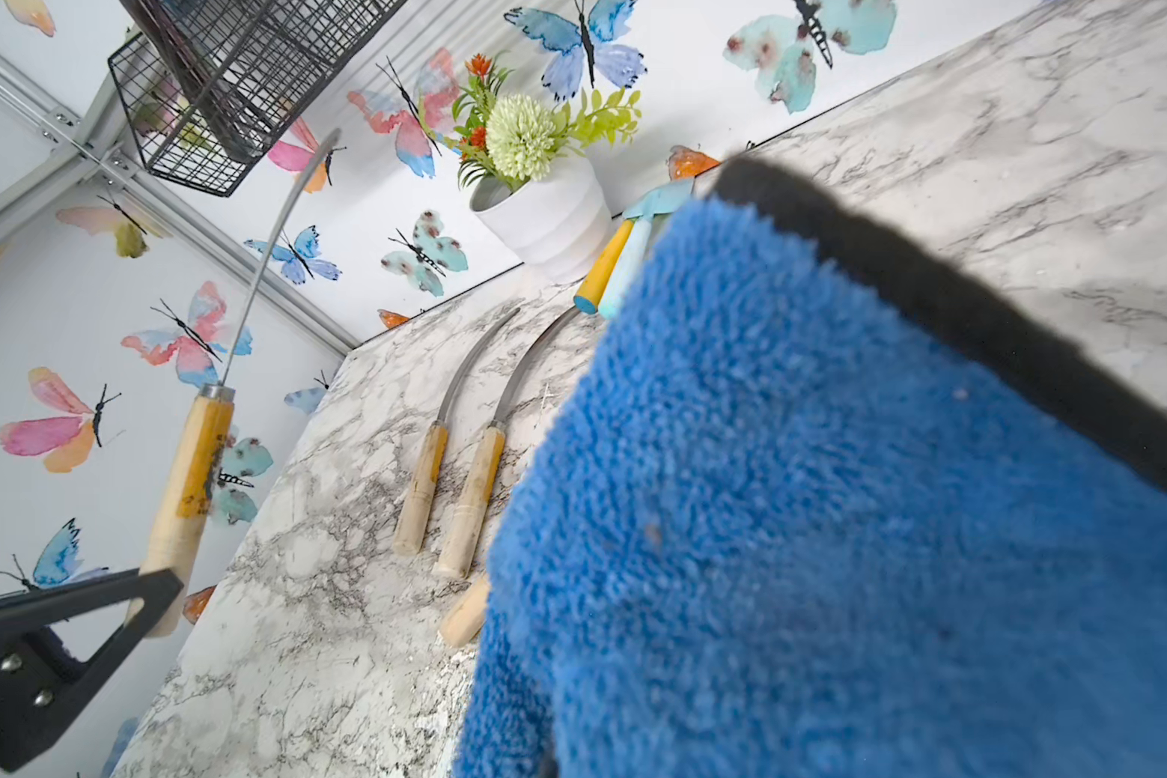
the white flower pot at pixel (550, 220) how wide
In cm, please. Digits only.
11.3

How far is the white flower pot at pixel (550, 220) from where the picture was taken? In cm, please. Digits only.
47.9

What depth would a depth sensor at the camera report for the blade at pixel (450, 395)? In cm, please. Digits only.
54.9

